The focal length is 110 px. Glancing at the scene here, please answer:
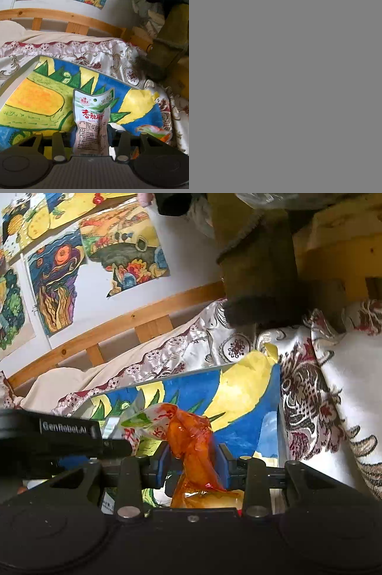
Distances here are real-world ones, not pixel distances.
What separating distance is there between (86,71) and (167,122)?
10.37 inches

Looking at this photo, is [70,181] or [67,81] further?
[67,81]

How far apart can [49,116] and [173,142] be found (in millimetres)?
304

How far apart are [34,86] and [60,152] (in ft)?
0.652

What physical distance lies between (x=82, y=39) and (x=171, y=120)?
481 millimetres

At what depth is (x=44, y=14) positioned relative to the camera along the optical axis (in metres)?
0.396

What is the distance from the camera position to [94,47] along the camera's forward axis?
0.451m

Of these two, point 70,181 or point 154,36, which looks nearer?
point 70,181

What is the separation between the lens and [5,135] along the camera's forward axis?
0.126m

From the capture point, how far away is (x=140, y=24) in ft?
1.682

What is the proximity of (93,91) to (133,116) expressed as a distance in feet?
0.403

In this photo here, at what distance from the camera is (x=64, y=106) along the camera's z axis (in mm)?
213

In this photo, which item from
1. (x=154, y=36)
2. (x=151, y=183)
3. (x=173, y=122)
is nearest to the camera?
(x=151, y=183)

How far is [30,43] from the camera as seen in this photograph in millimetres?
364

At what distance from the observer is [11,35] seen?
0.321 meters

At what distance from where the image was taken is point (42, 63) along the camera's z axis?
264 mm

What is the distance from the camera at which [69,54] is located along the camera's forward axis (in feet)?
1.310

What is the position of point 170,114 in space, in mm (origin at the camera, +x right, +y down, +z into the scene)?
(219, 53, 249)

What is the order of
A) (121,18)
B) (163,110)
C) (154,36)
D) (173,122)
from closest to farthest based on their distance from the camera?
(173,122) < (163,110) < (154,36) < (121,18)

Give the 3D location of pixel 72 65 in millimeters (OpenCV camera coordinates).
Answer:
(-59, -78, 279)

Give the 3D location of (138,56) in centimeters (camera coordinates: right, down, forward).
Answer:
(17.2, -15.2, 38.5)

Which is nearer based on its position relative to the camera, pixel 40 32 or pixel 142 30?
pixel 40 32

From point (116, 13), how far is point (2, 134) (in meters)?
0.779
